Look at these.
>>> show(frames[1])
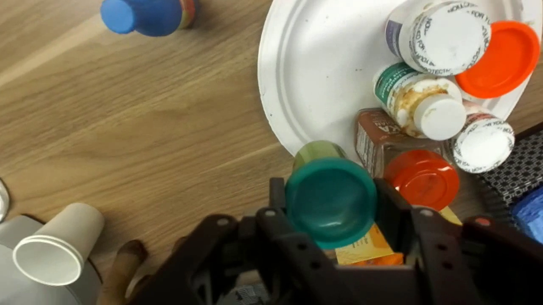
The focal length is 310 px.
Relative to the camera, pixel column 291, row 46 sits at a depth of 258 millimeters.
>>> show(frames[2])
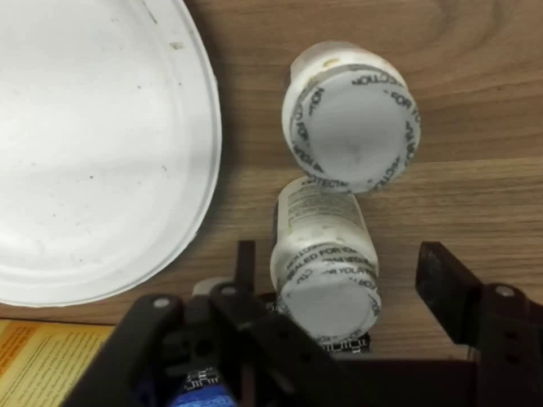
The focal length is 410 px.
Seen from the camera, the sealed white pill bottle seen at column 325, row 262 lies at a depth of 150 millimeters.
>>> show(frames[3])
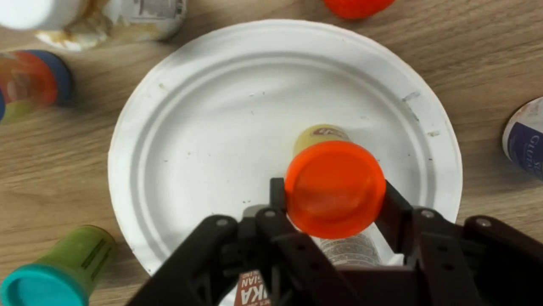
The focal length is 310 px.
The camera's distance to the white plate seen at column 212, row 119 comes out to 193 millimeters.
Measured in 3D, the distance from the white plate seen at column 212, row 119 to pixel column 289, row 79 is 54 millimeters.
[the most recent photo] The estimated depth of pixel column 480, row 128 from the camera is 190 millimeters.
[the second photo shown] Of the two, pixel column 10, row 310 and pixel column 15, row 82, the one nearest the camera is pixel column 15, row 82.
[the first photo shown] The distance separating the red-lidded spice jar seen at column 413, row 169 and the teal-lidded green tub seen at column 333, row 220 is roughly 64 millimeters.
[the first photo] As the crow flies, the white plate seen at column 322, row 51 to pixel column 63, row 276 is 328 millimeters.
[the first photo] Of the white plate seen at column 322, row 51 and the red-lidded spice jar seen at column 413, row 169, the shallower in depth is the red-lidded spice jar.
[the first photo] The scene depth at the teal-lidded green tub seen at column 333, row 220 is 169 millimeters.
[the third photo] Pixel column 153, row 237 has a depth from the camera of 217 millimeters.
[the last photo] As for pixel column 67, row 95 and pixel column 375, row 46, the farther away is pixel column 67, row 95.
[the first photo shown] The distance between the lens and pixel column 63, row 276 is 309 millimeters.
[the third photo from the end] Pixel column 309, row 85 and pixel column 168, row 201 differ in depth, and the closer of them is pixel column 309, row 85.
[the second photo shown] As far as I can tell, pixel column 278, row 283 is 164 millimeters from the camera.
